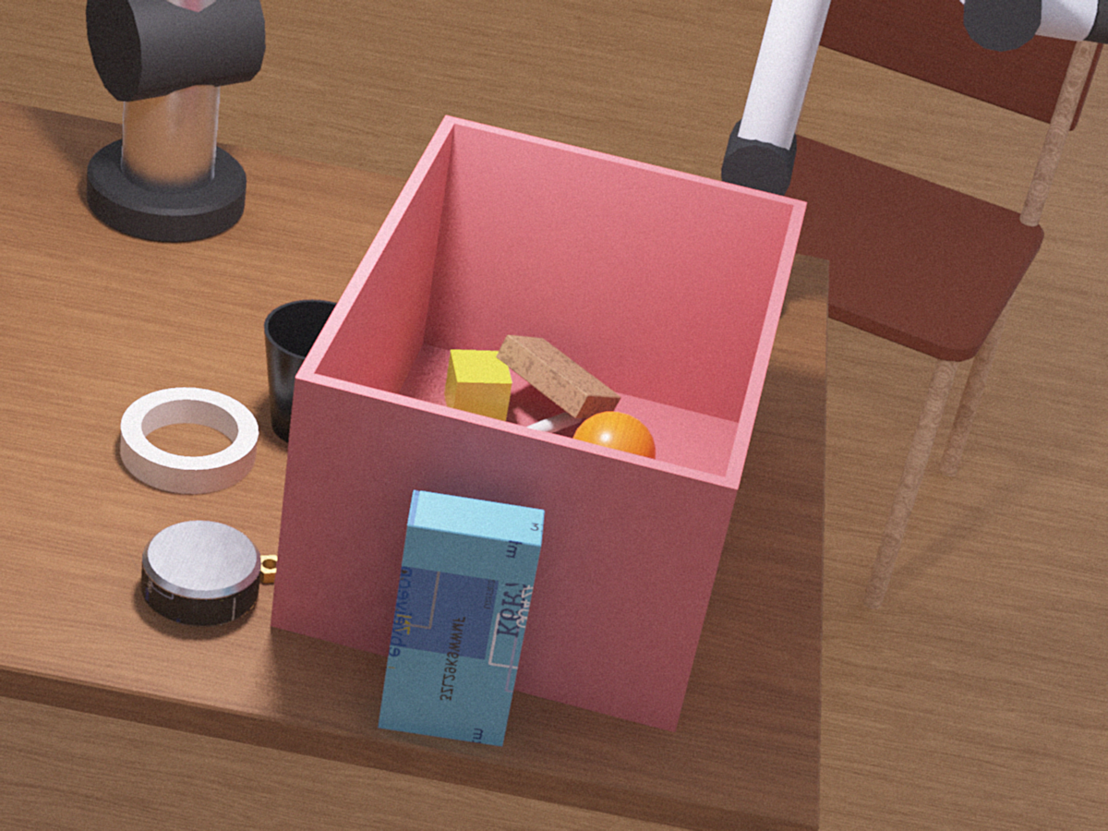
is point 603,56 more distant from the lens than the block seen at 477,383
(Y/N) Y.
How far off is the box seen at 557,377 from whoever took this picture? Its depth is about 1.7 m.
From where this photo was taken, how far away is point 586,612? Estimated at 1.5 m.
